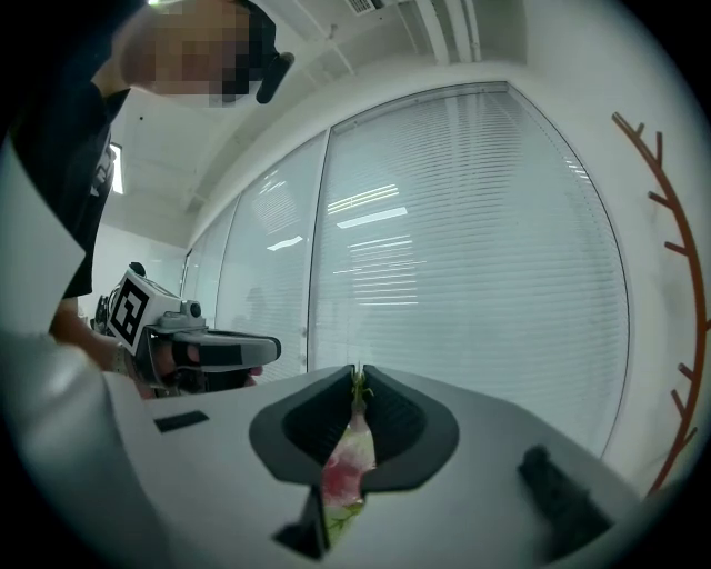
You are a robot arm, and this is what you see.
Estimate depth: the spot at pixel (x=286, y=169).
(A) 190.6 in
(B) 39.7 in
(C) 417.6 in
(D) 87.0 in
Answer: B
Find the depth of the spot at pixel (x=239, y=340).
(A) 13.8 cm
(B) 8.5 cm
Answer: A
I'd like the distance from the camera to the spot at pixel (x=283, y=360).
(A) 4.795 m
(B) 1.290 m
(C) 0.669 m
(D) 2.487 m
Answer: C
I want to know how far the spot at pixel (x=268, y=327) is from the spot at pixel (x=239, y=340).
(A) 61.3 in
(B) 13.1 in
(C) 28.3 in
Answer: C
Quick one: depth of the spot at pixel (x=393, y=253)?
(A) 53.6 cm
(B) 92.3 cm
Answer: A
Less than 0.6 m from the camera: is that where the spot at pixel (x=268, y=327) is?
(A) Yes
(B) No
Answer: B
